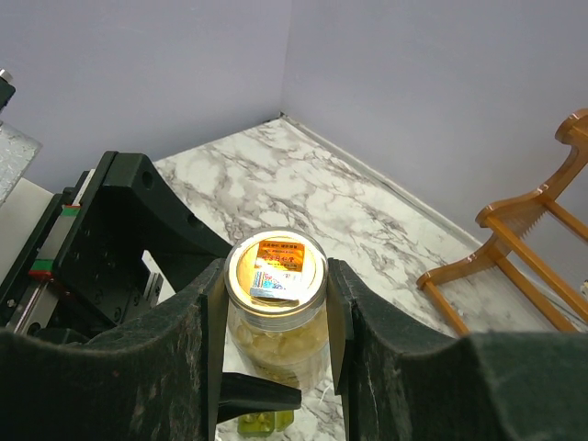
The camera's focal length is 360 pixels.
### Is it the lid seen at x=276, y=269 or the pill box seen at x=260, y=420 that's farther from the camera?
The pill box

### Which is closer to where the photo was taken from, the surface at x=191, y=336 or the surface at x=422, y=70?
The surface at x=191, y=336

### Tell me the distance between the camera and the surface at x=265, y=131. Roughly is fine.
About 85 cm

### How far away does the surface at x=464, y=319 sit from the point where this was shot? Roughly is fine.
About 55 cm

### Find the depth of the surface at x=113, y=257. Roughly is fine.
About 15 cm

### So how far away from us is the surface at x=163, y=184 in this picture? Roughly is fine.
About 16 cm

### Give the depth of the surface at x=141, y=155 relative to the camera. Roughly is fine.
About 15 cm

